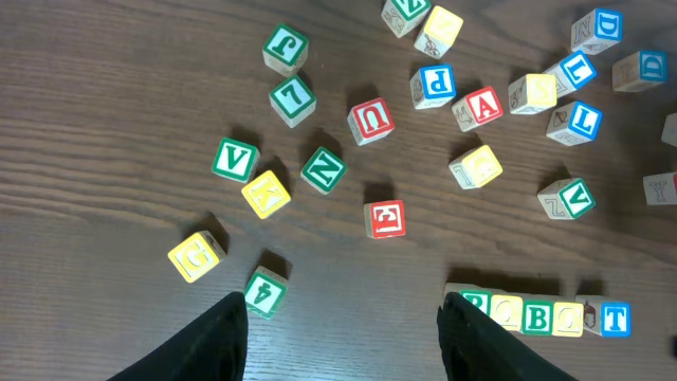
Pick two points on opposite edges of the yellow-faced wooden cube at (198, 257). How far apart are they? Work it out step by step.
Actual size ≈ 3.0 cm
Opposite edges: (186, 240), (208, 270)
Size in the image = √((208 - 186)² + (270 - 240)²) = 37 px
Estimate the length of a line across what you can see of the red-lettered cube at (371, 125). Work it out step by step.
Actual size ≈ 3.3 cm
Opposite edges: (363, 104), (377, 139)
Size in the image = √((377 - 363)² + (139 - 104)²) = 38 px
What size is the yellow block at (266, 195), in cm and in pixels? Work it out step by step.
Actual size ≈ 3.1 cm
Opposite edges: (254, 179), (277, 210)
Size in the image = √((277 - 254)² + (210 - 179)²) = 39 px
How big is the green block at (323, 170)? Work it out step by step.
Actual size ≈ 3.1 cm
Opposite edges: (313, 185), (335, 155)
Size in the image = √((335 - 313)² + (185 - 155)²) = 37 px
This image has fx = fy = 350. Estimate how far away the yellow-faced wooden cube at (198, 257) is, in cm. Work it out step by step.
Distance from the camera = focal length · actual size / size in the image = 350 · 3.0 / 37 = 28.4 cm
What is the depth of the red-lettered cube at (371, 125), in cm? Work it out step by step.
Distance from the camera = focal length · actual size / size in the image = 350 · 3.3 / 38 = 30.4 cm
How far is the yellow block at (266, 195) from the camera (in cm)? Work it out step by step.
Distance from the camera = focal length · actual size / size in the image = 350 · 3.1 / 39 = 27.8 cm
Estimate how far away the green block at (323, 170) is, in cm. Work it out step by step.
Distance from the camera = focal length · actual size / size in the image = 350 · 3.1 / 37 = 29.3 cm
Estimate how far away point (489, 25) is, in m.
0.353
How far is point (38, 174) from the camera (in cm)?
29.2
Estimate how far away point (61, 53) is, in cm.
30.1
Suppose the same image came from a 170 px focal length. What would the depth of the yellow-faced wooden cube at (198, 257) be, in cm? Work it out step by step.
Distance from the camera = focal length · actual size / size in the image = 170 · 3.0 / 37 = 13.8 cm
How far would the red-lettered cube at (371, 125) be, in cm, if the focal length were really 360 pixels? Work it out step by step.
Distance from the camera = focal length · actual size / size in the image = 360 · 3.3 / 38 = 31.3 cm
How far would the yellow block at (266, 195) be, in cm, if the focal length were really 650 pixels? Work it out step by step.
Distance from the camera = focal length · actual size / size in the image = 650 · 3.1 / 39 = 51.7 cm
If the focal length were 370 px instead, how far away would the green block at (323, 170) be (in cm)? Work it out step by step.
Distance from the camera = focal length · actual size / size in the image = 370 · 3.1 / 37 = 31.0 cm
